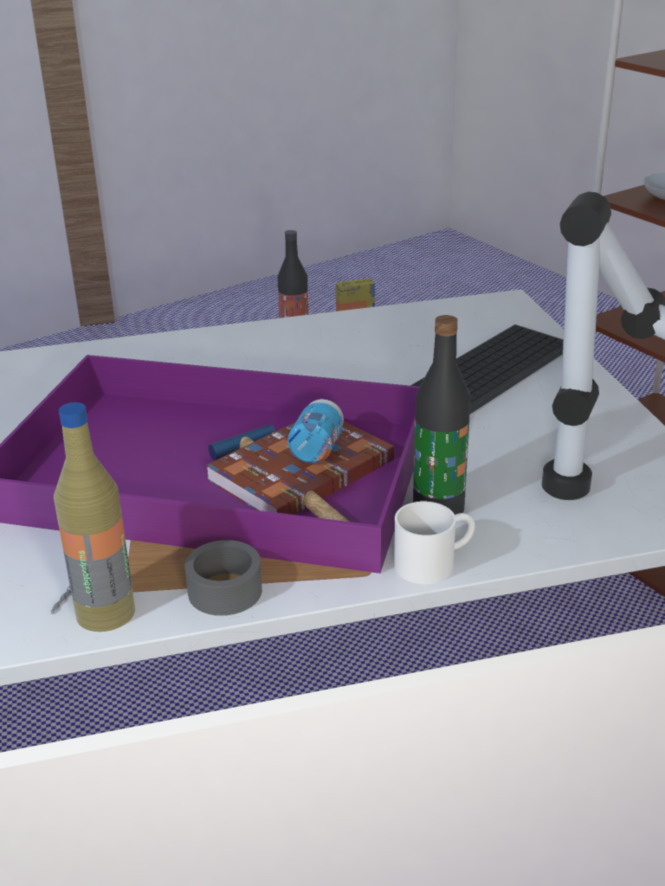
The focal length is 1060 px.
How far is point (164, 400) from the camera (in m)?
1.849
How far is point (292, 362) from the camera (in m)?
1.974
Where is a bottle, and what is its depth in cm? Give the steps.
Location: (442, 425)
Edges: (416, 413), (469, 415)
Size in the image = √((469 − 416)² + (415 − 413)²) = 53 px
Real size ≈ 7.4 cm
Distance from the camera = focal length × real size / size in the image = 1060 × 7.4 / 53 = 148.0 cm
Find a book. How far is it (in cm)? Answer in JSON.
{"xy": [291, 478], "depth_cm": 158.1}
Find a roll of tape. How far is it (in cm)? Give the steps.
Location: (222, 563)
Edges: (186, 582), (261, 573)
Size in the image = √((261 − 186)² + (582 − 573)²) = 76 px
Real size ≈ 9.6 cm
Distance from the camera = focal length × real size / size in the image = 1060 × 9.6 / 76 = 133.9 cm
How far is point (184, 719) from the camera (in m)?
1.032
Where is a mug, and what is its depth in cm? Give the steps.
Location: (427, 550)
Edges: (433, 583), (435, 502)
Size in the image = √((435 − 433)² + (583 − 502)²) = 81 px
Real size ≈ 10.9 cm
Distance from the camera = focal length × real size / size in the image = 1060 × 10.9 / 81 = 142.6 cm
